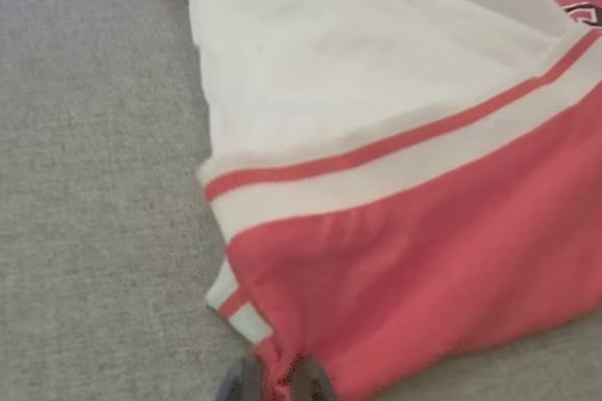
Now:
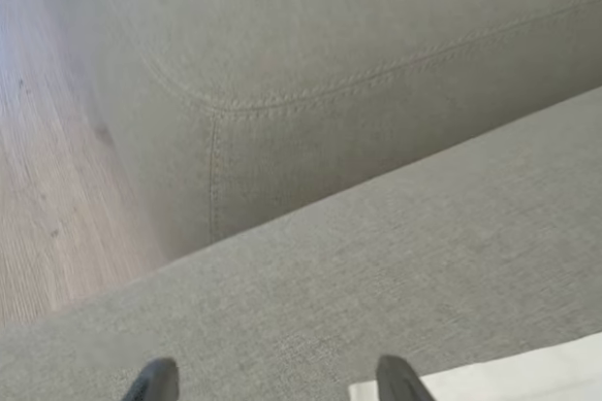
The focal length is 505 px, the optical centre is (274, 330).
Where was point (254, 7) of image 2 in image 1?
out of view
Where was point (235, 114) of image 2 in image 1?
out of view
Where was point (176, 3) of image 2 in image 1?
out of view
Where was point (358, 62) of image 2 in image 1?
out of view
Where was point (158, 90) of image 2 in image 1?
out of view
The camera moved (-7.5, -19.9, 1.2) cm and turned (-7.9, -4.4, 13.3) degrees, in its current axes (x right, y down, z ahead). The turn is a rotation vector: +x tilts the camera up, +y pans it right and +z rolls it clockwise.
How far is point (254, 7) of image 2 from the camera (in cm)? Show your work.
Same point in image 1: out of view, so can't triangulate
Estimated depth ~ 32.5 cm
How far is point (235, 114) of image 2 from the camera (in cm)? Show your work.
Same point in image 1: out of view, so can't triangulate
Estimated depth ~ 31.8 cm
